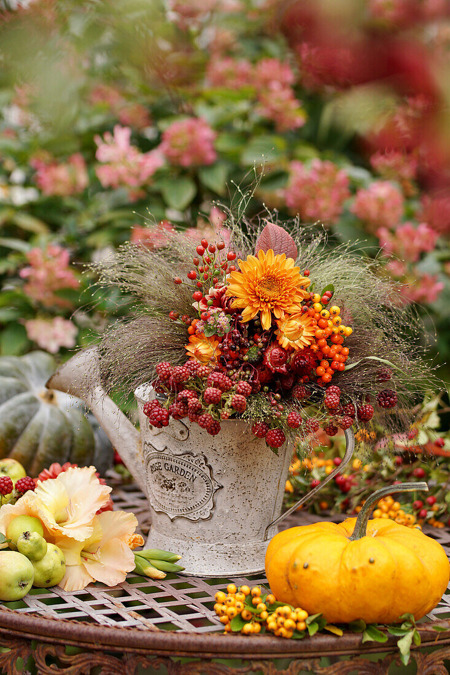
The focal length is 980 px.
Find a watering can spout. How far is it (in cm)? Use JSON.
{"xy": [100, 408], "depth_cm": 110.8}
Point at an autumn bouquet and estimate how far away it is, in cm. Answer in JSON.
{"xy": [263, 335], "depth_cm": 98.1}
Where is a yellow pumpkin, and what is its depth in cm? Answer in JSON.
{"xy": [358, 567], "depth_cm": 88.2}
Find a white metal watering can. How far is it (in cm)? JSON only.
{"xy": [195, 478], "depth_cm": 101.2}
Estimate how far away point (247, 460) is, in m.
1.006
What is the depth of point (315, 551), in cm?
90.3
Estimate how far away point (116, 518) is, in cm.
102.7
